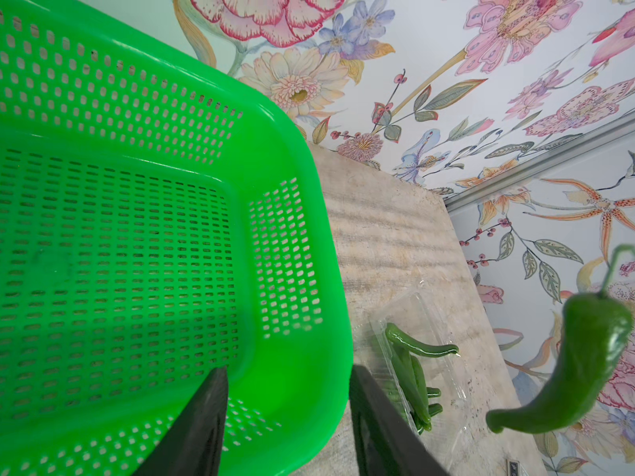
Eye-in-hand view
- Does pixel (466, 210) appear deeper in the image than pixel (431, 214)? (yes/no)
- Yes.
- Depth to pixel (131, 258), please.
- Approx. 0.203 m.
- Need depth of pixel (20, 41) from the camera.
- Approx. 0.142 m.
- For this image, determine the depth of pixel (574, 225).
- Approx. 0.676 m.
- Compute the depth of pixel (9, 134) in camera coordinates.
- Approx. 0.170 m.
